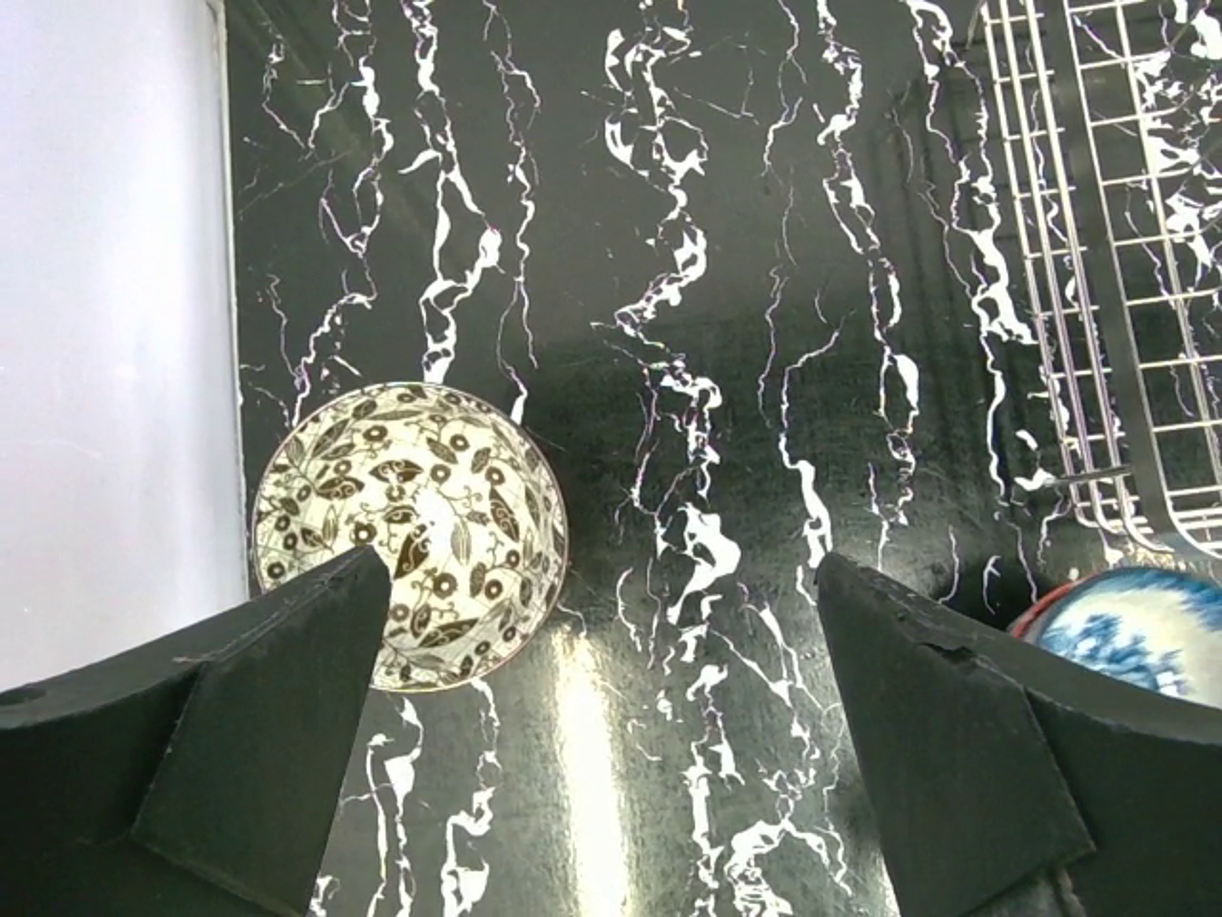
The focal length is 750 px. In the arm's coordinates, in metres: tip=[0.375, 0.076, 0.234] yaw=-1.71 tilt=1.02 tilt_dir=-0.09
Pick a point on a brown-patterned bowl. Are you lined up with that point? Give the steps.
Brown-patterned bowl: pixel (413, 469)
Going straight down, the gripper lands at: (640, 571)
Error right in the picture ≈ -0.095 m
Error up in the picture ≈ 0.042 m
Picture right, in the arm's axes = (cos(yaw), sin(yaw)) = (cos(-1.71), sin(-1.71)) = (-0.139, -0.990)
Picture up, in the arm's axes = (-sin(yaw), cos(yaw)) = (0.990, -0.139)
Move = error right × picture right + error up × picture up = -0.095 × (-0.139, -0.990) + 0.042 × (0.990, -0.139) = (0.055, 0.088) m
Target = tip + move = (0.375, 0.076) + (0.055, 0.088) = (0.430, 0.164) m
Distance to move = √(0.055² + 0.088²) = 0.104 m
Lined up (within 0.02 m)? 0.104 ≥ 0.02, so no
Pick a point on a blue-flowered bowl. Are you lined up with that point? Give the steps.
Blue-flowered bowl: pixel (1142, 625)
Going straight down, the gripper lands at: (640, 571)
Error right in the picture ≈ 0.211 m
Error up in the picture ≈ -0.021 m
Picture right, in the arm's axes = (cos(yaw), sin(yaw)) = (cos(-1.71), sin(-1.71)) = (-0.139, -0.990)
Picture up, in the arm's axes = (-sin(yaw), cos(yaw)) = (0.990, -0.139)
Move = error right × picture right + error up × picture up = 0.211 × (-0.139, -0.990) + (-0.021) × (0.990, -0.139) = (-0.050, -0.206) m
Target = tip + move = (0.375, 0.076) + (-0.050, -0.206) = (0.325, -0.130) m
Distance to move = √((-0.050)² + (-0.206)²) = 0.212 m
Lined up (within 0.02 m)? 0.212 ≥ 0.02, so no
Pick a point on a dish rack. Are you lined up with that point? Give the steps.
Dish rack: pixel (1104, 100)
Going straight down, the gripper lands at: (640, 571)
Error right in the picture ≈ 0.240 m
Error up in the picture ≈ 0.243 m
Picture right, in the arm's axes = (cos(yaw), sin(yaw)) = (cos(-1.71), sin(-1.71)) = (-0.139, -0.990)
Picture up, in the arm's axes = (-sin(yaw), cos(yaw)) = (0.990, -0.139)
Move = error right × picture right + error up × picture up = 0.240 × (-0.139, -0.990) + 0.243 × (0.990, -0.139) = (0.207, -0.271) m
Target = tip + move = (0.375, 0.076) + (0.207, -0.271) = (0.582, -0.195) m
Distance to move = √(0.207² + (-0.271)²) = 0.341 m
Lined up (within 0.02 m)? 0.341 ≥ 0.02, so no
